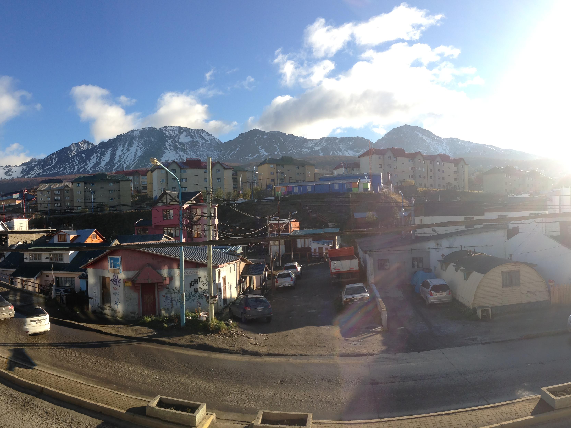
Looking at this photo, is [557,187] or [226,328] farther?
[557,187]

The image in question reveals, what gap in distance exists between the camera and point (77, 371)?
11454 millimetres

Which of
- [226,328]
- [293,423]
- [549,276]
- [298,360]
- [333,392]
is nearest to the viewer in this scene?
[293,423]

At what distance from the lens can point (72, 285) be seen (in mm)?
27975

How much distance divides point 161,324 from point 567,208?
127 ft

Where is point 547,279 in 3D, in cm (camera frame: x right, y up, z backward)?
(1504, -382, -2534)

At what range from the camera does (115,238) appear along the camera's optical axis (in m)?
27.2

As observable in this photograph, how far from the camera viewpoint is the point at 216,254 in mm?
26193

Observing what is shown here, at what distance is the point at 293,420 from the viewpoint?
8.44 meters

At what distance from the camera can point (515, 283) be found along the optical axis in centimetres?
2232

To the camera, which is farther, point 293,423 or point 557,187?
point 557,187

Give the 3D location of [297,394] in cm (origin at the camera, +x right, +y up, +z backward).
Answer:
(27, -488, -1064)

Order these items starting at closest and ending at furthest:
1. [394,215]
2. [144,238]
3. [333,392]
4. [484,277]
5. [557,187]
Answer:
[333,392]
[484,277]
[144,238]
[394,215]
[557,187]

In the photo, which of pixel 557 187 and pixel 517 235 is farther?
pixel 557 187

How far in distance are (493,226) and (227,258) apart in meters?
19.5

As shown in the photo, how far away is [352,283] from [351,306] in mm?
8676

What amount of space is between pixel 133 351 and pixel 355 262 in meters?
21.1

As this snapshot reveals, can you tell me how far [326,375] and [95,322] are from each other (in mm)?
12778

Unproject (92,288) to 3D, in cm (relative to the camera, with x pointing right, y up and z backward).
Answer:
(-1113, -435, -2090)

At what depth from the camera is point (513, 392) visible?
11.0 m

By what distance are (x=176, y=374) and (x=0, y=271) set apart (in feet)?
106

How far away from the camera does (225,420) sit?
29.2ft

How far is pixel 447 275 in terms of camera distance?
26926 mm
